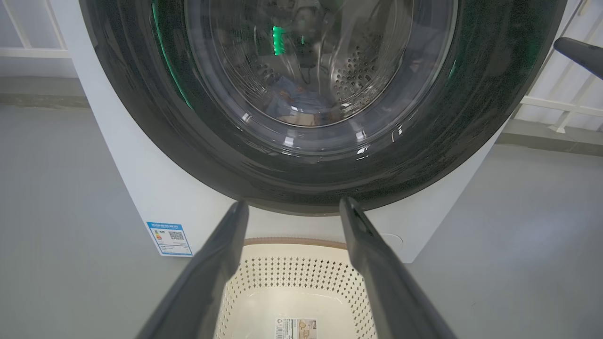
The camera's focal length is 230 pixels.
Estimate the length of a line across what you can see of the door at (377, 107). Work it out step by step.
Actual size ≈ 45.0 cm
Edge pixels: (125, 107), (515, 107)
Size in pixels = 515 − 125 = 390 px
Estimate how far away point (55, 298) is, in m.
0.419
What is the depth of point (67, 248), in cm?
50.3
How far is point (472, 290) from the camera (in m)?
0.509
